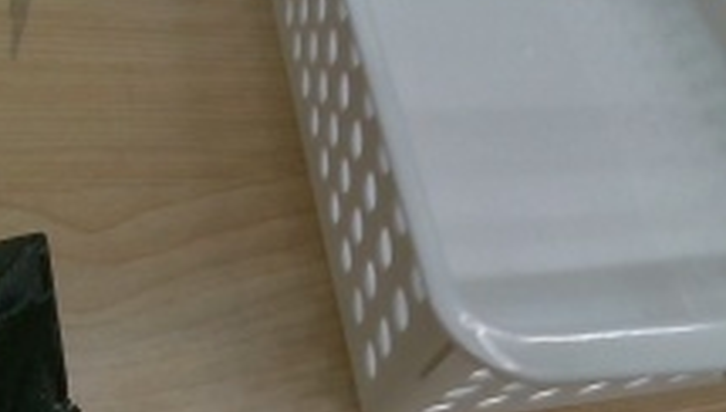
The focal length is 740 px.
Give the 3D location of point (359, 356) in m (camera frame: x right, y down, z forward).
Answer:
(-0.001, 0.040, 0.192)

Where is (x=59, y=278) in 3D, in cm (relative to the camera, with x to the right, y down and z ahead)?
(-8.3, 2.0, 19.7)

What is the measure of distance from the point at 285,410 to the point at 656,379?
0.10 metres

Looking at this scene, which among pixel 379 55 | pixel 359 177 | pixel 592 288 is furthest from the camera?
pixel 592 288

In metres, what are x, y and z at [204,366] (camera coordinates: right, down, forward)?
(-0.043, 0.043, 0.193)

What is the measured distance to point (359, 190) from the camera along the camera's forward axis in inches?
7.02

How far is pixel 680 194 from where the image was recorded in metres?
0.27

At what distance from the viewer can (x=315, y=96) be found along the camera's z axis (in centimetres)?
21.4

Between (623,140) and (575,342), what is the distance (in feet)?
0.55

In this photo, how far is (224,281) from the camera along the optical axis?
0.21 metres

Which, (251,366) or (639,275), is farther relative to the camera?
(639,275)

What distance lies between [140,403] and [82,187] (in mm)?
68

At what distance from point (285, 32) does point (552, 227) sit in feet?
0.36

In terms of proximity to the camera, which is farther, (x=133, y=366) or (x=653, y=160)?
(x=653, y=160)

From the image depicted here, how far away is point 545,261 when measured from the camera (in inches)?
9.30

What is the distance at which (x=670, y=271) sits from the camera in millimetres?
247

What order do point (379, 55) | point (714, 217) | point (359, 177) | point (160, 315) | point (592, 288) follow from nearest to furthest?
point (379, 55), point (359, 177), point (160, 315), point (592, 288), point (714, 217)

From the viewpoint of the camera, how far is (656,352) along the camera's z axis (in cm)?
13.3

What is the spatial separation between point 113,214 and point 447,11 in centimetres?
15.3

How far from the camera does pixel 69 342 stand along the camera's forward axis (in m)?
0.19

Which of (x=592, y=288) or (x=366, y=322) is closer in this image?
(x=366, y=322)

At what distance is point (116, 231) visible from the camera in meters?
0.21

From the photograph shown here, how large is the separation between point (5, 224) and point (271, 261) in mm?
75
